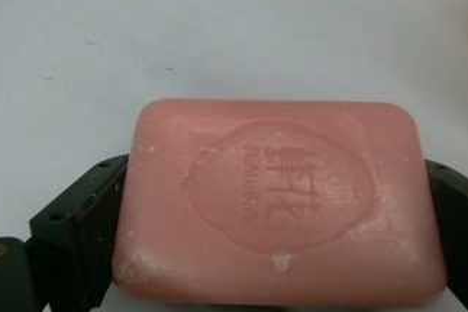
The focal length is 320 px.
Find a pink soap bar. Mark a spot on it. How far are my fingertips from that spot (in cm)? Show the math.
Where the fingertips would meet: pixel (264, 185), depth ≈ 11.2 cm
Pink soap bar: pixel (277, 215), depth ≈ 6.8 cm
Ahead = object depth − fingertip depth = 6.8 − 11.2 = -4.4 cm
Right of the fingertips ≈ -0.1 cm
Down from the fingertips ≈ 0.3 cm
Distance = √(ahead² + right² + down²) = √((-4.4)² + (-0.1)² + 0.3²) = 4.4 cm
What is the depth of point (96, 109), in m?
0.117
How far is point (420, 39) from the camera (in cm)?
12.9
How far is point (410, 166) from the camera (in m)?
0.074
